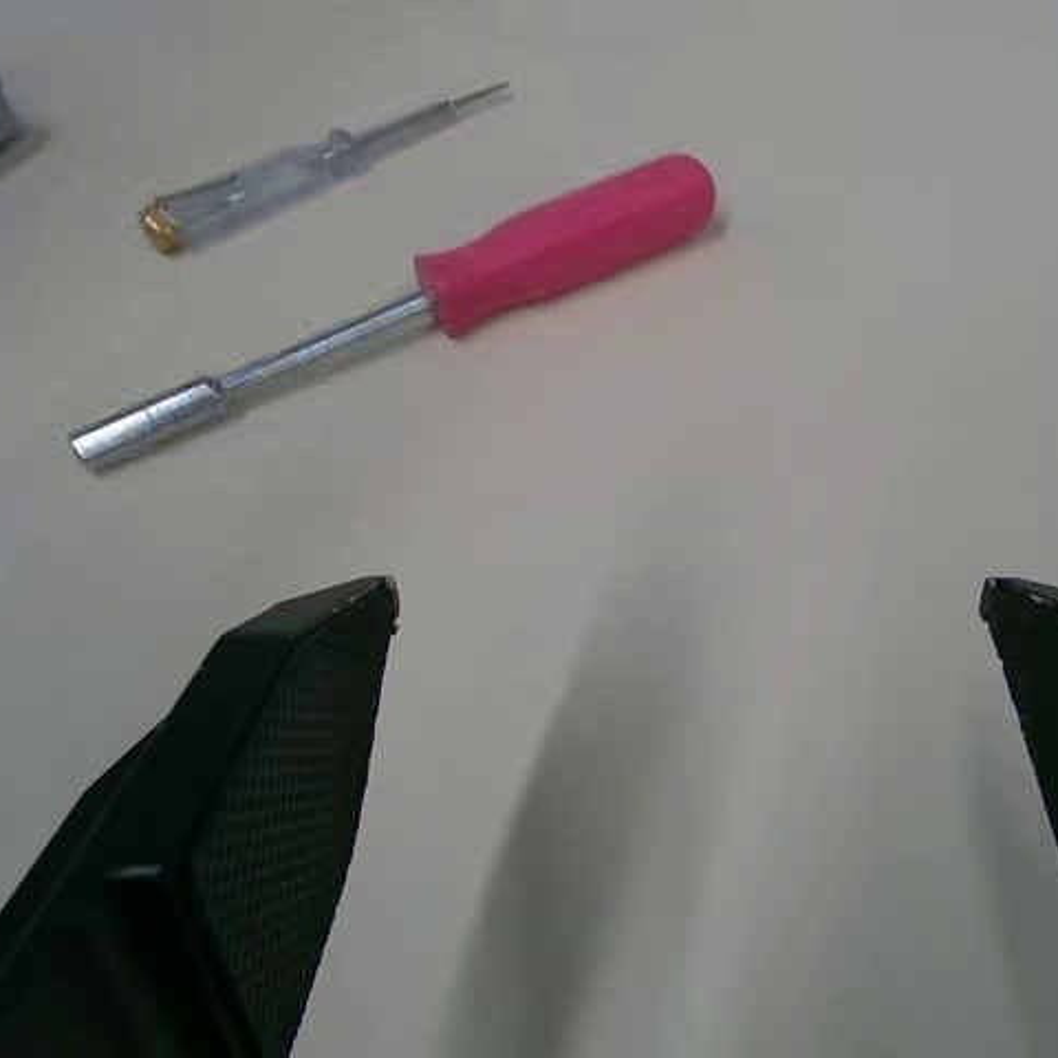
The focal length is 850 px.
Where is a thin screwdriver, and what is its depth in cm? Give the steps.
Position in the image: (638, 214)
Edge pixels: (71, 445), (712, 184)
Apparent span = √((712 − 71)² + (445 − 184)²) = 692 px
Physical span ≈ 16.8 cm
Depth = focal length × physical span ÷ apparent span = 850 × 16.8 ÷ 692 = 20.6 cm
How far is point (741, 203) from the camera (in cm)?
24.0
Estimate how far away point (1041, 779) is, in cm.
8.9
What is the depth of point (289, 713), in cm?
7.1
